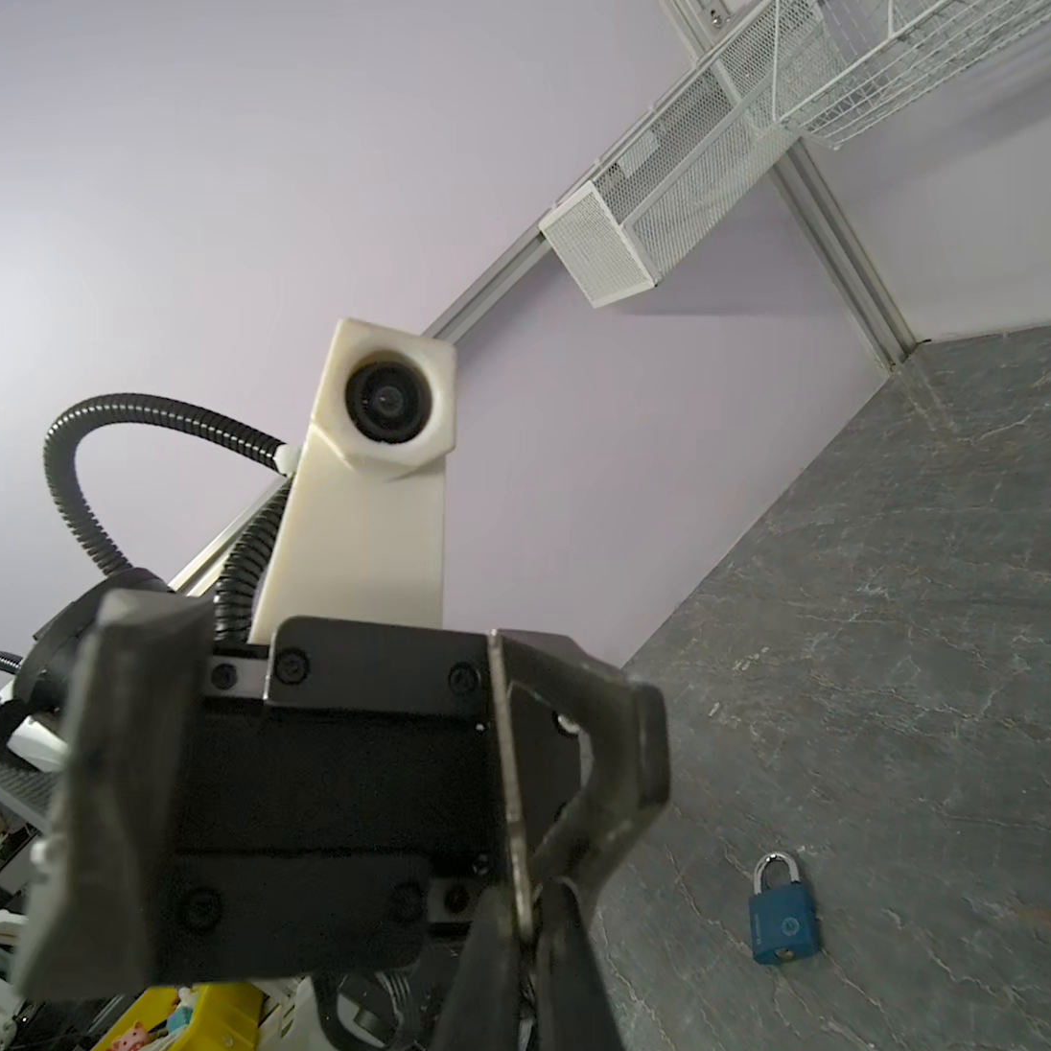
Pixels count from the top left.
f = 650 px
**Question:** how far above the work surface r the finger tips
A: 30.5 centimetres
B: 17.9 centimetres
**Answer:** A

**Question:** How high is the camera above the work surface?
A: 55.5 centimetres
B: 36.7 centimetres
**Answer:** B

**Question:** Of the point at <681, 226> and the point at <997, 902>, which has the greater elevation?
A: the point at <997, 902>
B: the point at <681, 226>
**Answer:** B

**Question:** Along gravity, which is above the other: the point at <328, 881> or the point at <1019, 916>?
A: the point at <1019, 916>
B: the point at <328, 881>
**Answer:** B

